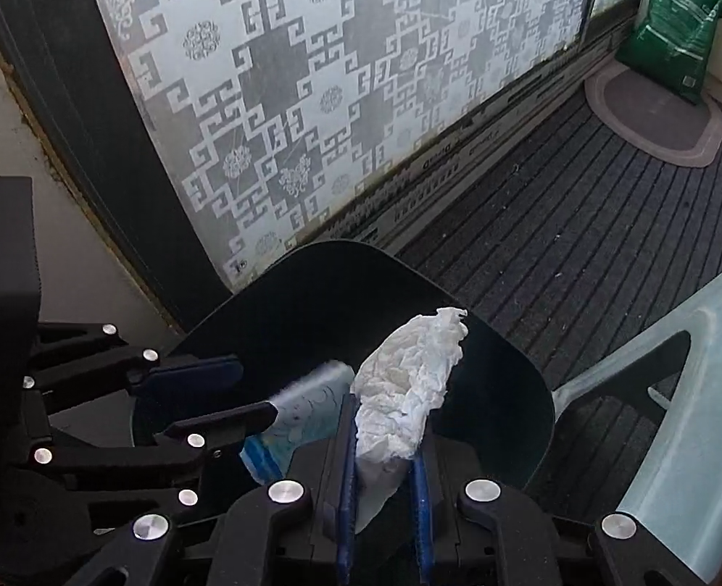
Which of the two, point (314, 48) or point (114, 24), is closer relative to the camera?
point (114, 24)

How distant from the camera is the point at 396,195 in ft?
1.93

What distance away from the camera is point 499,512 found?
0.07m

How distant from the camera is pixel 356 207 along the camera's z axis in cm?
54.1

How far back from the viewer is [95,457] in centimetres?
13.0

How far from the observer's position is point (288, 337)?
0.37 metres

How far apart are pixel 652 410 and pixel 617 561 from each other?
42.7 cm

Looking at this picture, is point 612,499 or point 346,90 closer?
point 346,90

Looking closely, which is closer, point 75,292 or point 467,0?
point 75,292

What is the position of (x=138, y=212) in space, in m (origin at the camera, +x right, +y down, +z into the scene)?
(-0.160, -0.057, 0.288)

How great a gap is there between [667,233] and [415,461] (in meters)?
0.81

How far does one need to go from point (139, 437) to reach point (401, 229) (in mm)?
472

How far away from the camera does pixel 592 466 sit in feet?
1.60

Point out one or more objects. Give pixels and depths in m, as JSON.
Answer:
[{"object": "crumpled white tissue", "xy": [410, 382], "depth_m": 0.107}]

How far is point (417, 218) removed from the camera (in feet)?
2.13

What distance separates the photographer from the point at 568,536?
6.7 centimetres

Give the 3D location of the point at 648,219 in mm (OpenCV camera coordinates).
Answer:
(525, -135, 687)

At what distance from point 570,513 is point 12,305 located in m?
0.58
